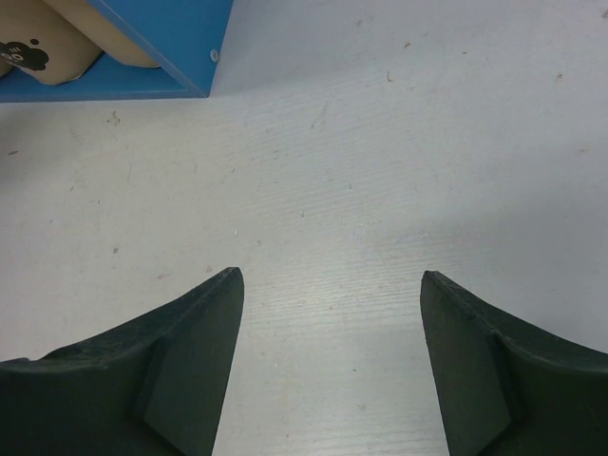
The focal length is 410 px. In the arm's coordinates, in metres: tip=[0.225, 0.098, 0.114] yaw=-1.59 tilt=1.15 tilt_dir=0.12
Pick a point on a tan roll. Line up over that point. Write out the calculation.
Tan roll: pixel (15, 28)
Where the gripper would land: (390, 301)
Error right in the image ~ -0.281 m
Error up in the image ~ 0.218 m
Image right, in the arm's axes = (cos(yaw), sin(yaw)) = (cos(-1.59), sin(-1.59)) = (-0.019, -1.000)
Image up, in the arm's axes = (-sin(yaw), cos(yaw)) = (1.000, -0.019)
Move = error right * image right + error up * image up = -0.281 * (-0.019, -1.000) + 0.218 * (1.000, -0.019) = (0.223, 0.277) m
New position = tip + move = (0.225, 0.098) + (0.223, 0.277) = (0.448, 0.375) m
Distance to move = sqrt(0.223**2 + 0.277**2) = 0.356 m
Already lined up (within 0.02 m)? 0.356 >= 0.02, so no
